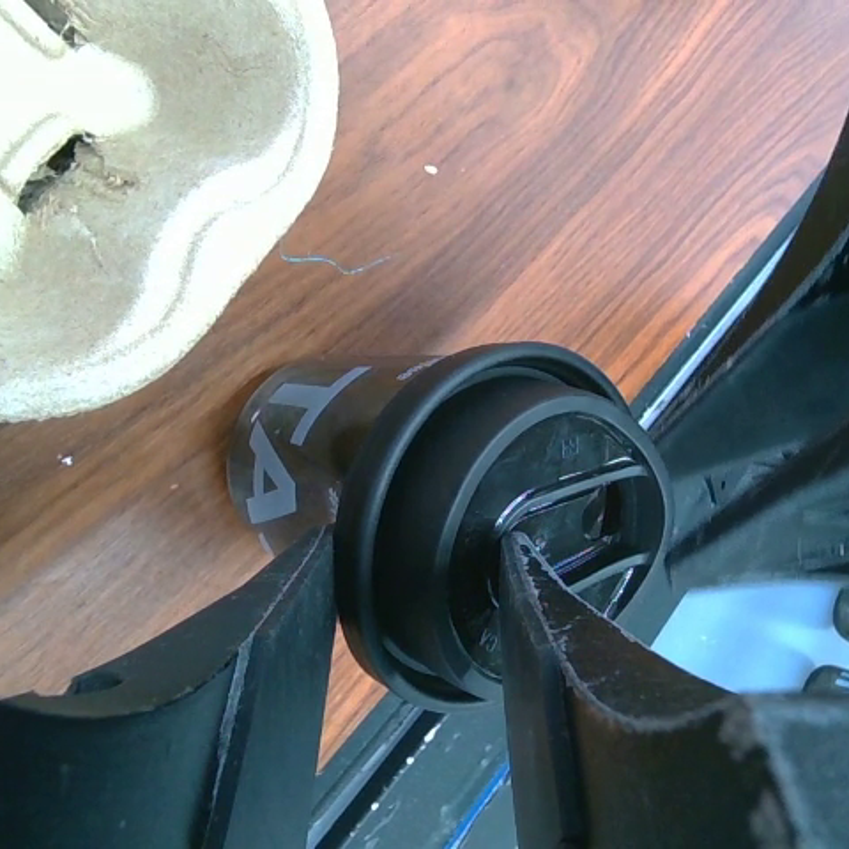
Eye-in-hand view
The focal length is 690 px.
Q: Would you say the cup near (x=310, y=451) is left or right of the gripper? Reply in plain English.
A: Left, no doubt.
Q: How far ahead of the fingertips, in the direction they point, is the cup near (x=310, y=451)? Reply in plain English.
A: I'd say 1.0 in.
